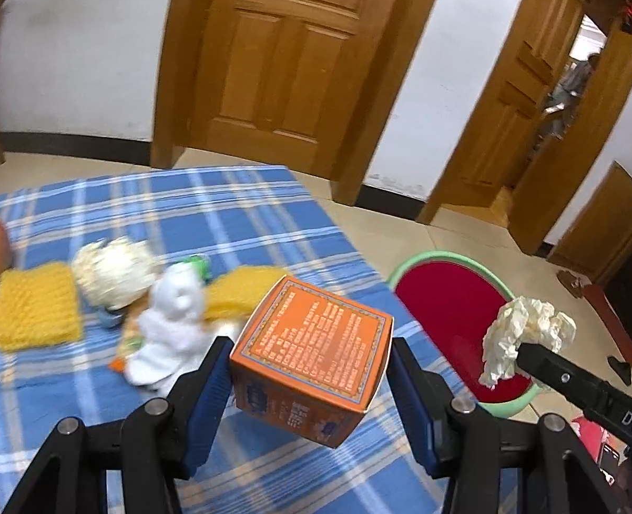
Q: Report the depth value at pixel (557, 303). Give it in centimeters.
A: 149.8
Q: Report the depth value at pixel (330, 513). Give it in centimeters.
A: 15.9
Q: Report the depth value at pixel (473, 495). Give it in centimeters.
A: 4.5
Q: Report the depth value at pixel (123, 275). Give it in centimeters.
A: 17.9
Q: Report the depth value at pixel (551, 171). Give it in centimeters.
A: 161.9
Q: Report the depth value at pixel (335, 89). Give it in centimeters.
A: 135.0
